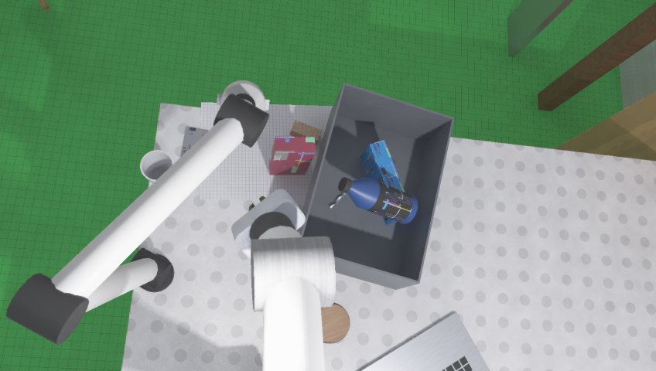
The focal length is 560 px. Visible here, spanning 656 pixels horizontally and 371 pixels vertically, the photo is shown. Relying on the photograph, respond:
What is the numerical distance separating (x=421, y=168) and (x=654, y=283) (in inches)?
26.21

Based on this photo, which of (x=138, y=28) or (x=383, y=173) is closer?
(x=383, y=173)

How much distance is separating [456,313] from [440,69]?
1.462 m

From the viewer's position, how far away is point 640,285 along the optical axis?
141.9 cm

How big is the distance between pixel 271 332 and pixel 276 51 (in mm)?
1888

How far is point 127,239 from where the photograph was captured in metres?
0.721

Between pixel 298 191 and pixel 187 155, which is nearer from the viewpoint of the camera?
pixel 187 155

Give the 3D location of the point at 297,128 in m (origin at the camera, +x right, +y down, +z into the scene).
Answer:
(-0.072, -0.135, 1.331)

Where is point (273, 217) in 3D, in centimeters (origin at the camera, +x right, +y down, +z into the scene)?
(-8.1, 4.8, 83.5)

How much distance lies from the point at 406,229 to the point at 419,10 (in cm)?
153.7

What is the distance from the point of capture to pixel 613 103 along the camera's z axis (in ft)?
8.583

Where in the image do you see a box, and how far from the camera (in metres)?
[305,131], 1.333 metres

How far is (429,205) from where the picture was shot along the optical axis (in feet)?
4.022

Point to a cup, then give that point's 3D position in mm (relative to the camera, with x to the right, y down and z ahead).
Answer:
(155, 165), at (-385, -46, 1257)

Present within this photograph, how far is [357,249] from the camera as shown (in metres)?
1.313

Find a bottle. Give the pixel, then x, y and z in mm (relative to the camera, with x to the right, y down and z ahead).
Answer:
[380, 199], at (108, 28, 1147)

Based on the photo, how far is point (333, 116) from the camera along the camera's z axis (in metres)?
1.220

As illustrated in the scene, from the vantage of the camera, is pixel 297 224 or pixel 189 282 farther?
pixel 189 282

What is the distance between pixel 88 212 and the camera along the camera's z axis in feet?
6.874

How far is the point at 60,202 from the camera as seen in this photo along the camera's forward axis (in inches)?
82.21
